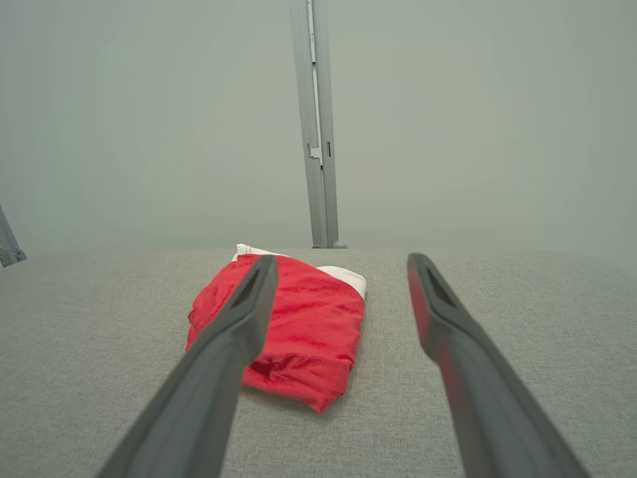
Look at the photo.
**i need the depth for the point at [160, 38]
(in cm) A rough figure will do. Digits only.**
75

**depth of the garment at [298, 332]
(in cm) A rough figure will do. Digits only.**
29

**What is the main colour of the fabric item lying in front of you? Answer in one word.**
Red

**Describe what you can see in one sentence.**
A crumpled piece of red fabric with some white at its edge lies on a grey textured surface, with two gripper fingers in front and a pale wall with a metal post behind.

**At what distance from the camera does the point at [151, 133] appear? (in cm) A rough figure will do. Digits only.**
84

